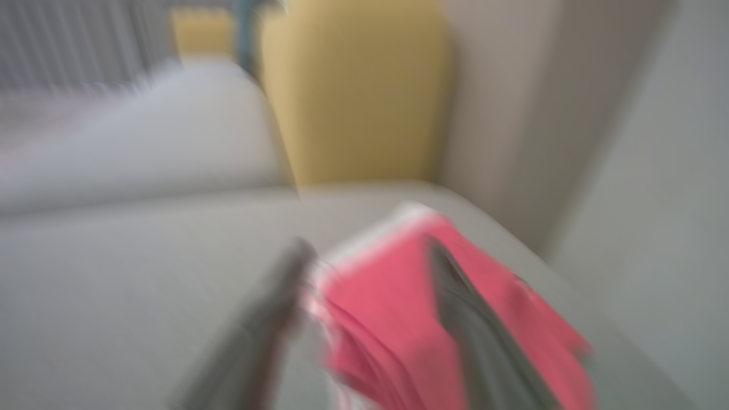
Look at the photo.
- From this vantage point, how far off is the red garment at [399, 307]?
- 15.1 cm.
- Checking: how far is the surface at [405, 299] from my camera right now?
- 15.6 cm.
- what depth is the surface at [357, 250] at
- 18.6 cm.
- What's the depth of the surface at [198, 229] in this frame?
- 33.6 cm.
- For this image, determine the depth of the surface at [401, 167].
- 60.7 cm.
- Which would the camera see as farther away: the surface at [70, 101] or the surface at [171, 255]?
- The surface at [70, 101].
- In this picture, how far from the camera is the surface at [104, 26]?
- 255.3 cm.
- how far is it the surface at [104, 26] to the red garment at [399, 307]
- 403.0 cm.
